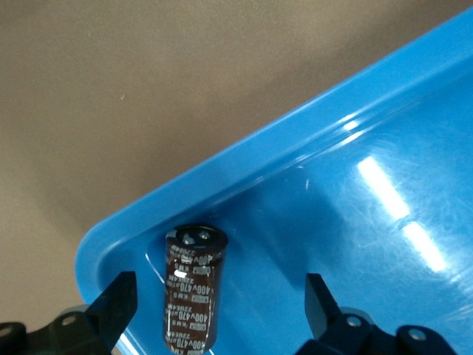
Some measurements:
need to line up on the dark capacitor at (194,287), how much each way
=> 1.0 cm to the left; 1.7 cm up
What's the camera depth reading for the dark capacitor at (194,287)?
A: 12.9 cm
B: 61.1 cm
C: 28.1 cm
D: 133.1 cm
=> A
